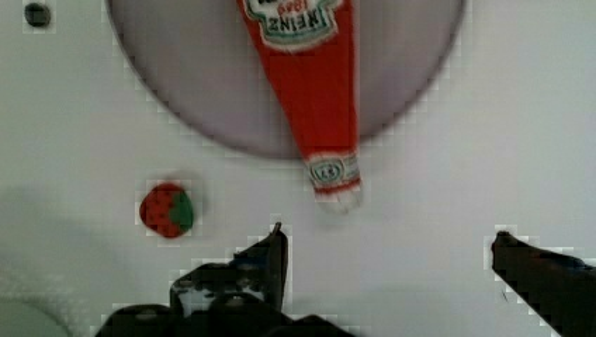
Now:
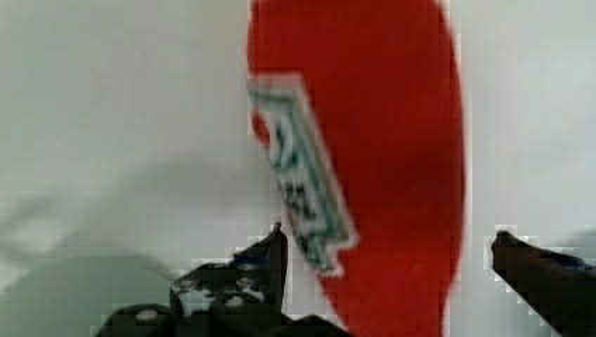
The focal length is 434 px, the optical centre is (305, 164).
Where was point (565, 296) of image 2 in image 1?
on the gripper
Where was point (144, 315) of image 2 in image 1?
on the gripper
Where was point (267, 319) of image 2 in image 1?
on the gripper
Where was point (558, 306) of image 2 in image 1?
on the gripper
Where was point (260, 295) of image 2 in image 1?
on the gripper
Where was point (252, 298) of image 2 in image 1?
on the gripper
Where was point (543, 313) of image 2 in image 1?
on the gripper
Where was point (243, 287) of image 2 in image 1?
on the gripper
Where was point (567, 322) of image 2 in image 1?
on the gripper
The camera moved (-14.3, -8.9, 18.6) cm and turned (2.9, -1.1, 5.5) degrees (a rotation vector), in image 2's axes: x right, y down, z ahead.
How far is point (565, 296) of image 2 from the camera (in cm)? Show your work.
Same point in image 1: it moves with the camera, so can't triangulate
Estimated depth ≈ 13.0 cm
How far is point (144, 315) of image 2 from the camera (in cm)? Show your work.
Same point in image 1: it moves with the camera, so can't triangulate
Estimated depth ≈ 9.3 cm
